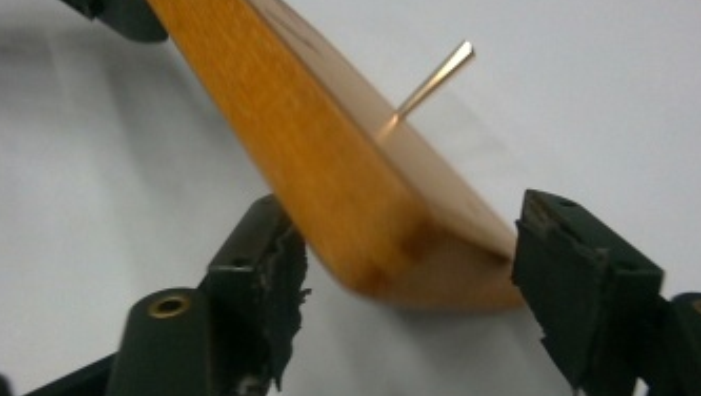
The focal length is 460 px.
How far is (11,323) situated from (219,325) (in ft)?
0.455

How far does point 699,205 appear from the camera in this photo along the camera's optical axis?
0.649 ft

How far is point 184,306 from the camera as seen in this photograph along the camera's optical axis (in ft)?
0.221

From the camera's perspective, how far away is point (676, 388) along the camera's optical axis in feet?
0.200

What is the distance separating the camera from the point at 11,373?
0.153 meters

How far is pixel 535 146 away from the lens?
8.60 inches

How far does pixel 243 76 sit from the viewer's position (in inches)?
3.77

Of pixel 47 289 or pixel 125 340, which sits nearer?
pixel 125 340

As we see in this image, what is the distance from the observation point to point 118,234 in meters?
0.187

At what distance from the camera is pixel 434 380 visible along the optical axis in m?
0.153

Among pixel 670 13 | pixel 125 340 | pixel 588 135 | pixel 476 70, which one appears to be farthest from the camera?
pixel 670 13

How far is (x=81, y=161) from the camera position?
0.210m

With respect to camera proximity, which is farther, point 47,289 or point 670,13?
point 670,13

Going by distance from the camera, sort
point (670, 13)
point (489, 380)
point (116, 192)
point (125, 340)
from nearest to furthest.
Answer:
1. point (125, 340)
2. point (489, 380)
3. point (116, 192)
4. point (670, 13)

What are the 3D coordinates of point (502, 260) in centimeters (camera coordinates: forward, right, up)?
(9.7, 3.2, -1.3)

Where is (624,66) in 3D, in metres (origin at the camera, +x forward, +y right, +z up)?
(0.257, 0.157, 0.076)

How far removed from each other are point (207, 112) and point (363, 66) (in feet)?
0.285

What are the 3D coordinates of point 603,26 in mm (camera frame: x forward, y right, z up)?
(280, 158, 107)

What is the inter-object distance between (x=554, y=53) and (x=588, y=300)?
0.759 feet

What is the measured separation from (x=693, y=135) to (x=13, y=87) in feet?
1.138

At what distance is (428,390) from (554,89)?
176mm

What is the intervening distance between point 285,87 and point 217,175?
12.7 cm

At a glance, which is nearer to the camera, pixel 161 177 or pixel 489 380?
pixel 489 380
